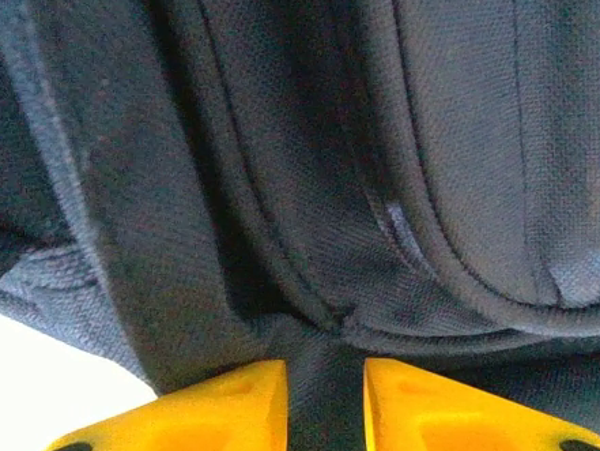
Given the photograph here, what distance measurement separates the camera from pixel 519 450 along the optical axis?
0.06 metres

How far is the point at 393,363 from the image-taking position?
8.8 centimetres

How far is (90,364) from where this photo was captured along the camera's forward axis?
0.14 m

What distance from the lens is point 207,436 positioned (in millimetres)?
71

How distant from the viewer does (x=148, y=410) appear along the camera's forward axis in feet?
0.24

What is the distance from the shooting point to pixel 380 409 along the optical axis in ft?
0.24

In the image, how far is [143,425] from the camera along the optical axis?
7.1cm

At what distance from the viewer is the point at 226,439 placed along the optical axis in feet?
0.22

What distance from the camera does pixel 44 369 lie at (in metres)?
0.13
